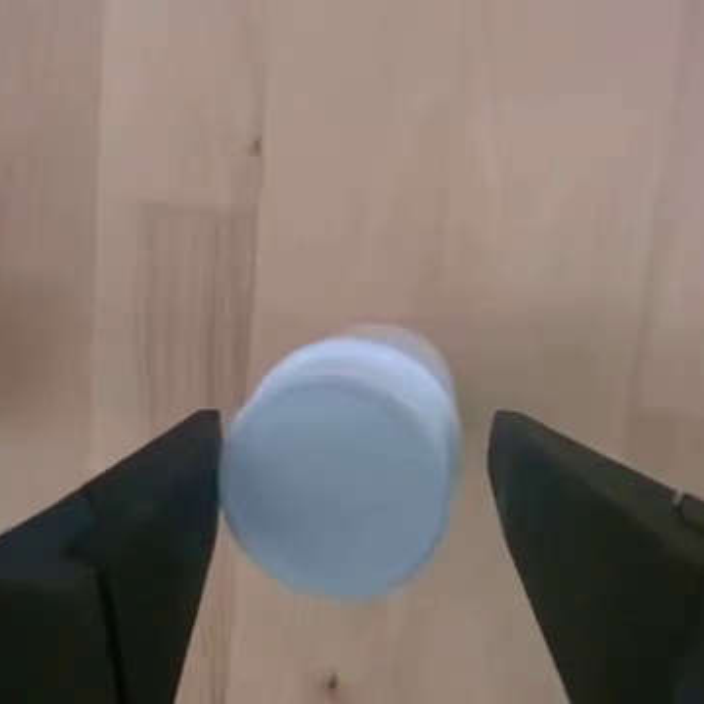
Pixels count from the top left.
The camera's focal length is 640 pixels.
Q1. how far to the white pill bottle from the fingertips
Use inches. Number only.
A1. 0.7

